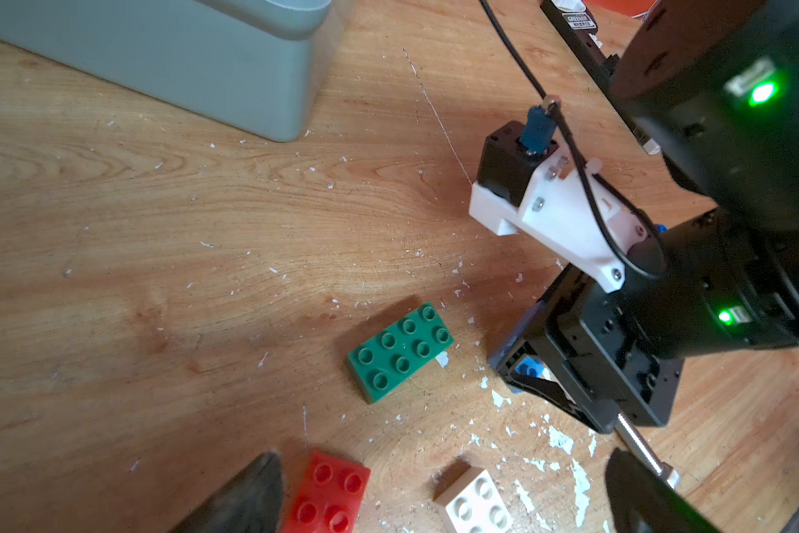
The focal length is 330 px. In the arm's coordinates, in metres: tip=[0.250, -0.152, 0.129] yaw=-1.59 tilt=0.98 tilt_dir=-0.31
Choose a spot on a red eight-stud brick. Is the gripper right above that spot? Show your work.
Red eight-stud brick: pixel (322, 515)
Going straight down, the gripper lands at: (364, 458)
Error right in the picture ≈ -0.022 m
Error up in the picture ≈ -0.023 m
Picture right, in the arm's axes = (cos(yaw), sin(yaw)) = (cos(-1.59), sin(-1.59)) = (-0.019, -1.000)
Picture up, in the arm's axes = (-sin(yaw), cos(yaw)) = (1.000, -0.019)
Move = error right * picture right + error up * picture up = -0.022 * (-0.019, -1.000) + (-0.023) * (1.000, -0.019) = (-0.023, 0.022) m
New position = tip + move = (0.250, -0.152) + (-0.023, 0.022) = (0.227, -0.130) m
Length of the move = sqrt((-0.023)^2 + 0.022^2) = 0.032 m
Lined up (within 0.02 m)? 0.032 >= 0.02, so no
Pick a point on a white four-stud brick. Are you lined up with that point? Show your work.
White four-stud brick: pixel (474, 512)
Going straight down, the gripper lands at: (364, 458)
Error right in the picture ≈ 0.061 m
Error up in the picture ≈ -0.026 m
Picture right, in the arm's axes = (cos(yaw), sin(yaw)) = (cos(-1.59), sin(-1.59)) = (-0.019, -1.000)
Picture up, in the arm's axes = (-sin(yaw), cos(yaw)) = (1.000, -0.019)
Move = error right * picture right + error up * picture up = 0.061 * (-0.019, -1.000) + (-0.026) * (1.000, -0.019) = (-0.027, -0.061) m
New position = tip + move = (0.250, -0.152) + (-0.027, -0.061) = (0.223, -0.213) m
Length of the move = sqrt((-0.027)^2 + (-0.061)^2) = 0.067 m
Lined up (within 0.02 m)? 0.067 >= 0.02, so no
